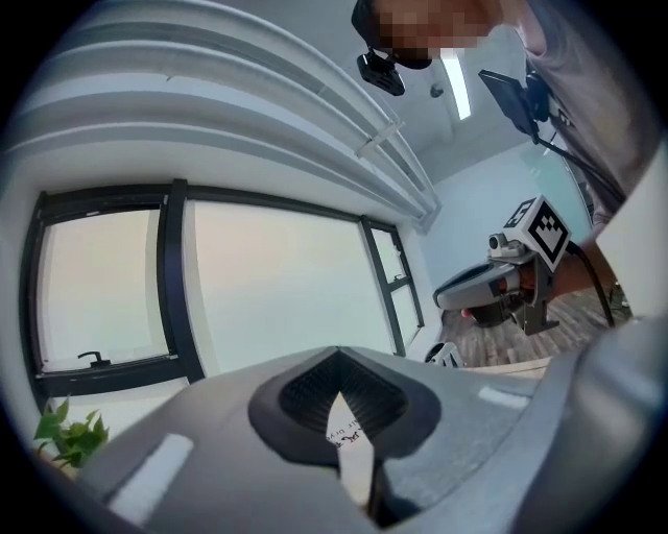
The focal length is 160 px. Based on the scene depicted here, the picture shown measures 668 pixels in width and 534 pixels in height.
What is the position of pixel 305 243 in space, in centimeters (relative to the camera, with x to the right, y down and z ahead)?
(-22.8, -18.2, 113.8)

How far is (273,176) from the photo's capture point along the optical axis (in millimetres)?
802

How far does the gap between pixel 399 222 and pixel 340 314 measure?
179.4 centimetres

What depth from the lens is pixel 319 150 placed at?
95.0 cm

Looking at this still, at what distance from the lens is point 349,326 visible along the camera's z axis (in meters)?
1.242

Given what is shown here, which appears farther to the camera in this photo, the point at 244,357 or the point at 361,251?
the point at 361,251

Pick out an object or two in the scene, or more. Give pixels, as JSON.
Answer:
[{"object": "bag", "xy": [355, 451]}]

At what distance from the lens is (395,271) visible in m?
2.033

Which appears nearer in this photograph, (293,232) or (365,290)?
(293,232)

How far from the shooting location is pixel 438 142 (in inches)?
89.07

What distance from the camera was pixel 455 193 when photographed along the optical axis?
7.757 ft

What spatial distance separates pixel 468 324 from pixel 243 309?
2723mm

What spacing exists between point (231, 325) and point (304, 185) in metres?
0.943

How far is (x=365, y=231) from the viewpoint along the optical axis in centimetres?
170.1

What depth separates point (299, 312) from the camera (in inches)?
38.09

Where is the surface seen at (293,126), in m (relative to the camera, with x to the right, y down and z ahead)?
(-0.245, -0.818, 0.709)

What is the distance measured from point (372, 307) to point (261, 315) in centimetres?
106.8

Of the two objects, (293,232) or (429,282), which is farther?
(429,282)
